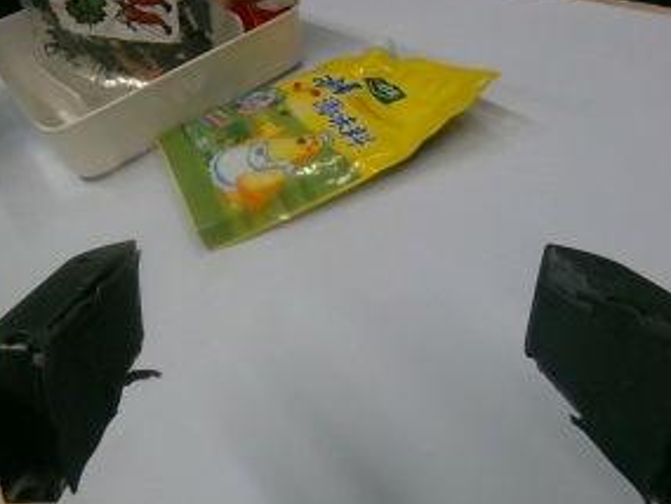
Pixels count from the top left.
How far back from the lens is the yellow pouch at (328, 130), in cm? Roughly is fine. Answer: 32 cm
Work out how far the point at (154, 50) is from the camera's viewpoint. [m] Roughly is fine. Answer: 0.37 m
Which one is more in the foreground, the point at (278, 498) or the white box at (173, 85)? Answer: the point at (278, 498)
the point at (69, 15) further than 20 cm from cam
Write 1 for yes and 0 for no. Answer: 1
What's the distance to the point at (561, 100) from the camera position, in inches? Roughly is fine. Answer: 13 in
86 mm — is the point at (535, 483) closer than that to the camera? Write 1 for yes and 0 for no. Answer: 0
